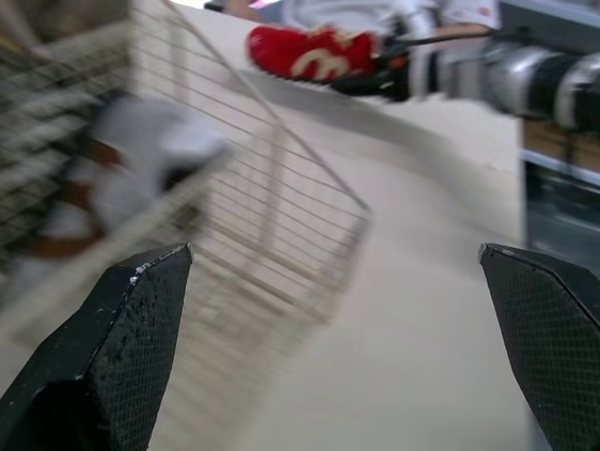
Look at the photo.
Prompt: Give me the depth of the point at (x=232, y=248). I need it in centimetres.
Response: 36 centimetres

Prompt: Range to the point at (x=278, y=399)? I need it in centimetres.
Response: 27 centimetres

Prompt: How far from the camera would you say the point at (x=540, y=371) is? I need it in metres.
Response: 0.08 metres

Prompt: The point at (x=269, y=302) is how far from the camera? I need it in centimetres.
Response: 32 centimetres

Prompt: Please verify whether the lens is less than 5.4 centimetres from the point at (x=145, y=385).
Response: no

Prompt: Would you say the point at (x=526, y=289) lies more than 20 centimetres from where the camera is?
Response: no

